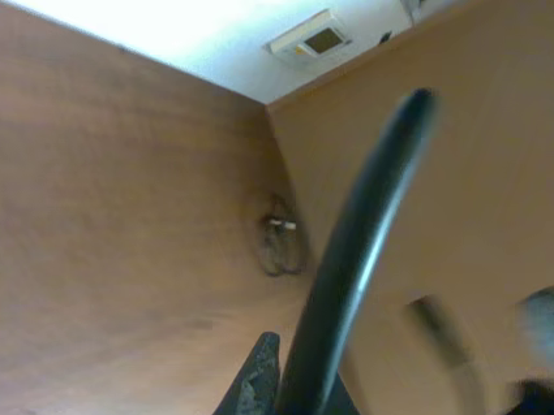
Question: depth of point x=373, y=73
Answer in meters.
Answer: 0.909

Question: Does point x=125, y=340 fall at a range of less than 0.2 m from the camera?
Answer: no

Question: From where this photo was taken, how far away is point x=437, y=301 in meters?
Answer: 0.851

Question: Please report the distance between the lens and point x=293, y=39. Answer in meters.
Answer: 0.738

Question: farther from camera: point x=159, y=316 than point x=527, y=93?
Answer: no

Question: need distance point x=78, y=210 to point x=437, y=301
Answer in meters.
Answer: 0.690

